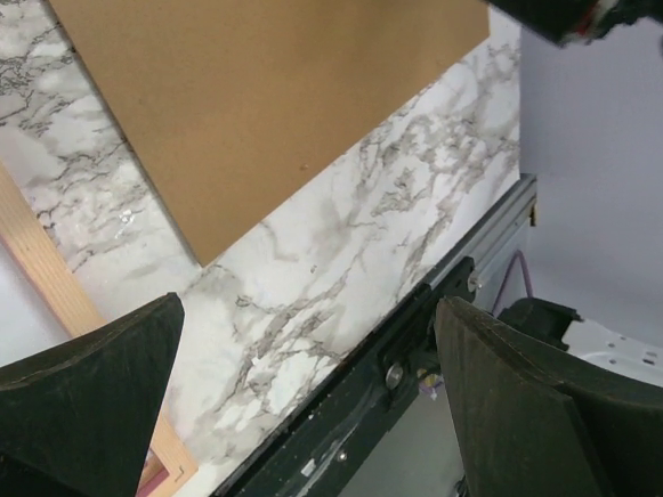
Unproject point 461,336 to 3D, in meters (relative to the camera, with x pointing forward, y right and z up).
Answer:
(0.121, 0.035, -0.024)

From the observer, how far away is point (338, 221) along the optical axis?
14.42 inches

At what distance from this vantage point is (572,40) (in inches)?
11.85

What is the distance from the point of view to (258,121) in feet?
0.925

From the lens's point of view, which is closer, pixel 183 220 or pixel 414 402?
pixel 183 220

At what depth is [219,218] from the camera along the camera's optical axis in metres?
0.275

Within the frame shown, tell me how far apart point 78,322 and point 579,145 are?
63.5 cm

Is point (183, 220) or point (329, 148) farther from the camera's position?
point (329, 148)

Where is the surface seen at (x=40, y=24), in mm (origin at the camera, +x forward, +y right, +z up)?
(189, -125, 96)

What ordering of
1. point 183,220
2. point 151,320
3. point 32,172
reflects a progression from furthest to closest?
point 183,220 > point 32,172 > point 151,320

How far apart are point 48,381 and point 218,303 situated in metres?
0.216

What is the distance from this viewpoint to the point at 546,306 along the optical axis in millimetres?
444

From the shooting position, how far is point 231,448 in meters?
0.330

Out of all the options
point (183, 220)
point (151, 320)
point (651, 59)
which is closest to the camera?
point (151, 320)

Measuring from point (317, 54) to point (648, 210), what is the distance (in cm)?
53.1

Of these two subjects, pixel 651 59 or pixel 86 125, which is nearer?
pixel 86 125

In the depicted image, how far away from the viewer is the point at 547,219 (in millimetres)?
702

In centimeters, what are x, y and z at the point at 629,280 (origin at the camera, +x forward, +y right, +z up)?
(66.8, 44.8, -4.9)

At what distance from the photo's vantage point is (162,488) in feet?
0.875

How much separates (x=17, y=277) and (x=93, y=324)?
0.039m

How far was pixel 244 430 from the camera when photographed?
338 millimetres

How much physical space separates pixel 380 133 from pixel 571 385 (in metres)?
0.332

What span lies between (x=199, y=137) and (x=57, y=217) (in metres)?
0.085
